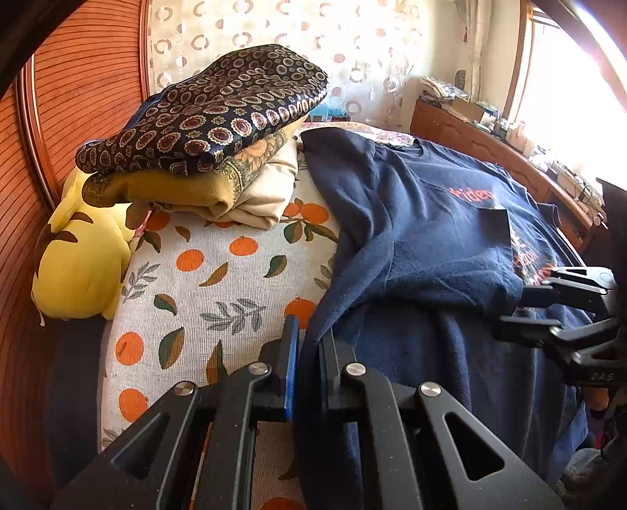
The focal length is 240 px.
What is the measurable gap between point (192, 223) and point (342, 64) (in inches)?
78.94

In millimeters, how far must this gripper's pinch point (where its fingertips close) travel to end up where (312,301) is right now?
19

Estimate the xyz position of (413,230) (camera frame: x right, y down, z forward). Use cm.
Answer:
(8.8, -3.0, 18.8)

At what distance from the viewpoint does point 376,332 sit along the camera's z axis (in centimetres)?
13.2

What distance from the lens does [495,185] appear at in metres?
0.315

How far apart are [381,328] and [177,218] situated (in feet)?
0.584

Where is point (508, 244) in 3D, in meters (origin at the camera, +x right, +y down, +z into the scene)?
(0.222, -0.023, 0.201)

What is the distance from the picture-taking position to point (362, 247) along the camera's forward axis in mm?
165

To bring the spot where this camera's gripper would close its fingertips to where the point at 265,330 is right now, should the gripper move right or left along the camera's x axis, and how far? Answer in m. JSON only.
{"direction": "left", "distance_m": 0.023}

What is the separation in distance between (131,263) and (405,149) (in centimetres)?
40.4

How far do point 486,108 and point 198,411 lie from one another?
2281 millimetres

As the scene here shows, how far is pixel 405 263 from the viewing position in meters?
0.161

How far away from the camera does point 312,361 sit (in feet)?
0.351

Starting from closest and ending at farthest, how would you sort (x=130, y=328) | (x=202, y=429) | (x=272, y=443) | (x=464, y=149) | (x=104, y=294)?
(x=202, y=429), (x=272, y=443), (x=130, y=328), (x=104, y=294), (x=464, y=149)

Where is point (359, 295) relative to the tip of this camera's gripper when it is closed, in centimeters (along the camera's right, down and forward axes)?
(2.9, -1.8, 0.5)

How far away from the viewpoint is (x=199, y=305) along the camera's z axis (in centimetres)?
13.4

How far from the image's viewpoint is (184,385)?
0.216 ft

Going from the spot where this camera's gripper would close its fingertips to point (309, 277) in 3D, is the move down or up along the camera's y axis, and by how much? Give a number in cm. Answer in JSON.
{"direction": "up", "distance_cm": 2.7}

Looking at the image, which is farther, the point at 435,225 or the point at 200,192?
the point at 435,225

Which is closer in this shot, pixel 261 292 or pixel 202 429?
pixel 202 429

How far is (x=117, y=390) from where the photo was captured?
8.9 centimetres

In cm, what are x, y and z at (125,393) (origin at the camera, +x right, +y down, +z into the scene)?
(-9.8, 6.9, 8.9)

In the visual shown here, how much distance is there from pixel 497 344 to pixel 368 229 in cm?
13.0

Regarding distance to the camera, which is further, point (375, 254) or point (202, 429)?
point (375, 254)

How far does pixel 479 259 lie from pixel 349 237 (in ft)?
0.376

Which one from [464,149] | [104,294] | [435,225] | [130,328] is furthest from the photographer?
[464,149]

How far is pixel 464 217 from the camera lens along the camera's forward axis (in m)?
0.224
